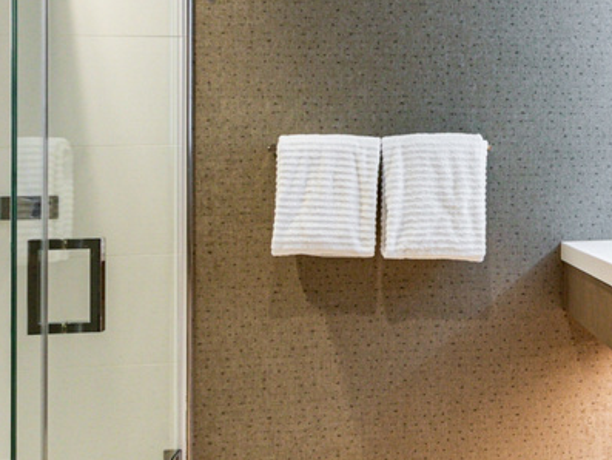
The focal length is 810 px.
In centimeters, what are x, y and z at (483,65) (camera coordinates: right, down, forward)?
(45, -42, 203)

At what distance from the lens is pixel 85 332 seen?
159 centimetres

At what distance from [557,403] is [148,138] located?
119cm

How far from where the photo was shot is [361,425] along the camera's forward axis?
6.86 feet

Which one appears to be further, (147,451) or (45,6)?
(147,451)

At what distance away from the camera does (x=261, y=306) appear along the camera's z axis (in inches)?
83.0

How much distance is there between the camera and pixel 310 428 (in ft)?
6.90

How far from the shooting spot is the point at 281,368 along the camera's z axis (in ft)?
6.91

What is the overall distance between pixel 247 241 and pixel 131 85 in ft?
1.67

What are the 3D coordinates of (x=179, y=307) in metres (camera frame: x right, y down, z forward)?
(-0.28, 0.19, 2.06)

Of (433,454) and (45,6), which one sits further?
(433,454)

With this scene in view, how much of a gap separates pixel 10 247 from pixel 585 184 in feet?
4.41

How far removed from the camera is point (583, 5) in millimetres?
2013

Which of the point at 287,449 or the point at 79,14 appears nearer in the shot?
the point at 79,14

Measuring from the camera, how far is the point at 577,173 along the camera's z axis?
2017 mm

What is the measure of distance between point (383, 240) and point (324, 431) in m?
0.51

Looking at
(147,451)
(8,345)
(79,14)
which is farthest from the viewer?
(147,451)

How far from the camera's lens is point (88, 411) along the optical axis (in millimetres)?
1607

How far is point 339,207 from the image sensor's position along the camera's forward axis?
1.97 meters

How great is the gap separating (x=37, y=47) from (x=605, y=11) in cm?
135

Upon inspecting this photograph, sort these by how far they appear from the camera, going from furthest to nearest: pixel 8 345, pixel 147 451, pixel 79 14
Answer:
pixel 147 451 > pixel 79 14 > pixel 8 345

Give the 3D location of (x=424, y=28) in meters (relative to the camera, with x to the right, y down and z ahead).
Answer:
(0.30, -0.51, 2.04)

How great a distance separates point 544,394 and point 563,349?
0.13 metres
